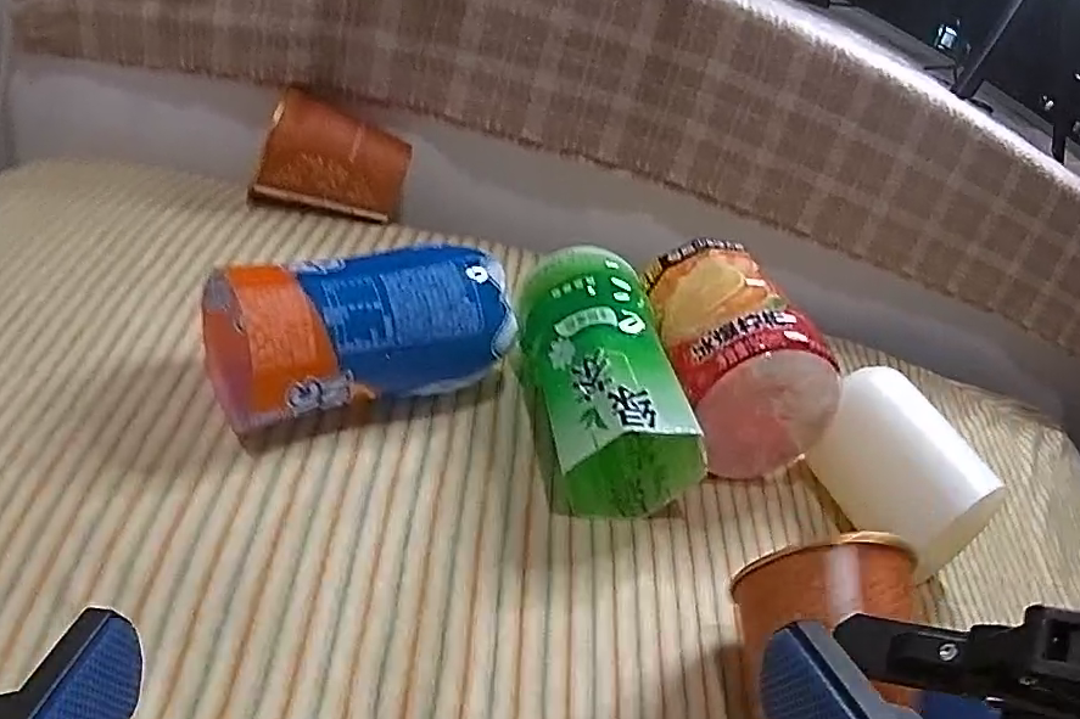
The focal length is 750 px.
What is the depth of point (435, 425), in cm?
32.5
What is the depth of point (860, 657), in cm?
18.7
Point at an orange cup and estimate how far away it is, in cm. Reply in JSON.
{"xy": [322, 158], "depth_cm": 39.7}
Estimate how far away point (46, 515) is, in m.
0.240
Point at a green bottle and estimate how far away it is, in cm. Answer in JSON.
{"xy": [620, 444], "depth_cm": 27.1}
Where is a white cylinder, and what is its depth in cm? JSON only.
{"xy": [890, 460], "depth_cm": 30.1}
